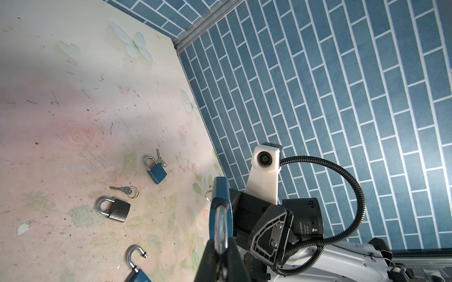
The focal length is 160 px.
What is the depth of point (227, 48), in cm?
62.2
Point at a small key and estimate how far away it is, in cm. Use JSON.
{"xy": [126, 189], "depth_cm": 31.4}
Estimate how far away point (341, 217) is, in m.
0.624
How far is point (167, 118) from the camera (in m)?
0.475
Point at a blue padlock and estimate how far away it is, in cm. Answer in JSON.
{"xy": [156, 171], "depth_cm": 37.5}
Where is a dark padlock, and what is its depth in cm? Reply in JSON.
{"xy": [118, 212], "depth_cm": 28.2}
